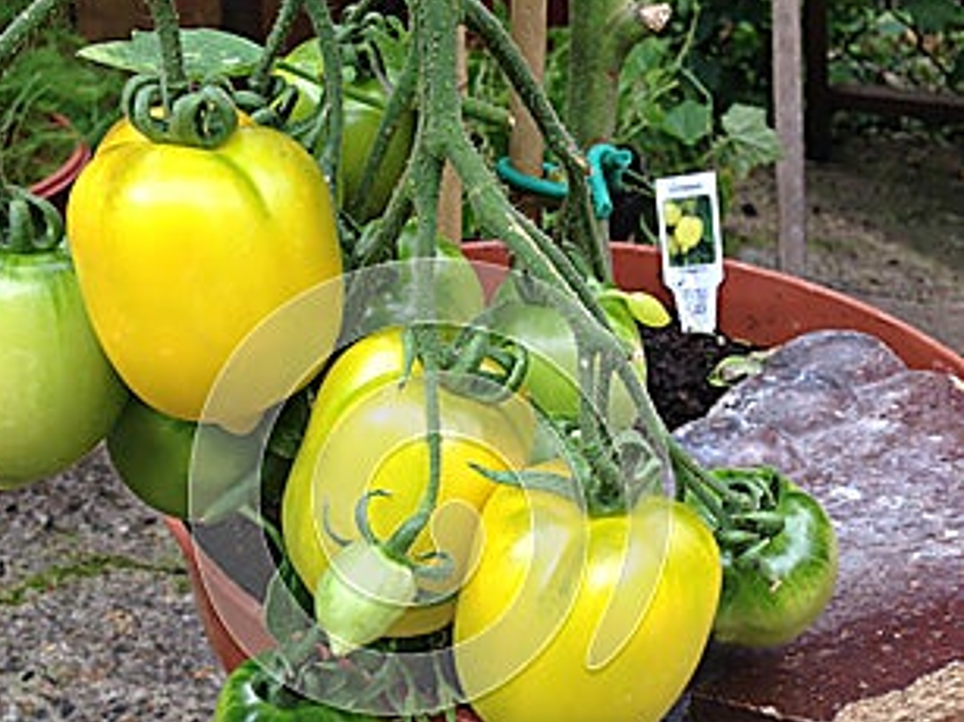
Please work out how wide the ripening tomato at x=208, y=268 is. 2.8 inches
Find the true width of the plastic plant label at x=692, y=246. 0.9 inches
What's the depth to the green leaf at x=193, y=54? 29.0 inches
Estimate the camera's range to the plastic plant label at x=692, y=246. 37.9 inches
depth from camera for the blue plant tie at x=598, y=177 37.4 inches
